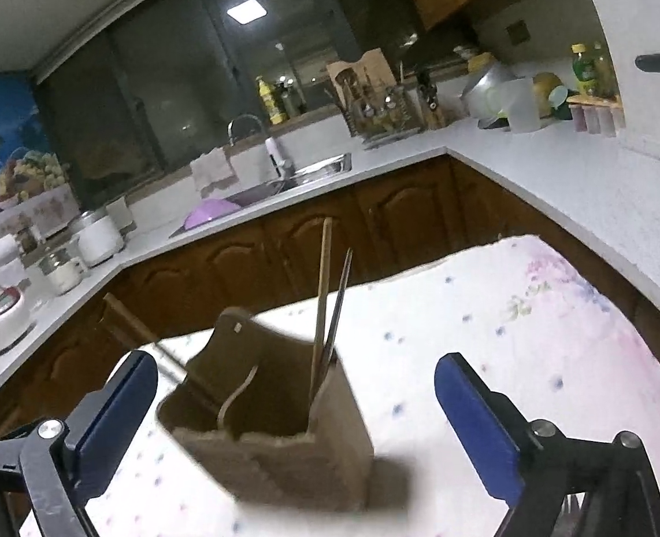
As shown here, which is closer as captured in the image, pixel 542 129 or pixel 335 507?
pixel 335 507

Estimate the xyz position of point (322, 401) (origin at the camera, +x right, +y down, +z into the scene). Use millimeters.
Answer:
(-4, 85, 216)

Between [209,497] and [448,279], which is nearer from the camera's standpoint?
[209,497]

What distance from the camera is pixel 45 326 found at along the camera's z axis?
37.34 inches

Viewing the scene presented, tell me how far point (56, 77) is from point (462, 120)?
8.347 feet

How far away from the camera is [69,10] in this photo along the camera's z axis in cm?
121.1

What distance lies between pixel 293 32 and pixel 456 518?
199.7cm

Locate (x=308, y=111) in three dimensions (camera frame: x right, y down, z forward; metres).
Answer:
(-0.100, -0.811, 1.728)

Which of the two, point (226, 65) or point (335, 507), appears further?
point (226, 65)

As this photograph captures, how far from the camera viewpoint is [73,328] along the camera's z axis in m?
1.054

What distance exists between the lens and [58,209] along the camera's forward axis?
5.767 feet

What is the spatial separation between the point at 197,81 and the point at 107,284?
1.218 meters

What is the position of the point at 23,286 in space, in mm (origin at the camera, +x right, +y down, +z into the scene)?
(-1486, 107, 1268)

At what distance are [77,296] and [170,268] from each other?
1.370ft

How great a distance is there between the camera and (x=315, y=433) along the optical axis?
0.207m

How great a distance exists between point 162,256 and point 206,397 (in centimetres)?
123.3

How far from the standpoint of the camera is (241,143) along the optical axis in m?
1.679

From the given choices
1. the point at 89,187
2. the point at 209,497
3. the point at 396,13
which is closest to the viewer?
the point at 209,497

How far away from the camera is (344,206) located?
48.88 inches

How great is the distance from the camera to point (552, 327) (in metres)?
0.347

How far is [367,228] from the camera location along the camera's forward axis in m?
1.272

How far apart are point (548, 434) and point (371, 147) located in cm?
157.1

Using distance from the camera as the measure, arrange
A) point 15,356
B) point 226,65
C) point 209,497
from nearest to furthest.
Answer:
point 209,497 → point 15,356 → point 226,65
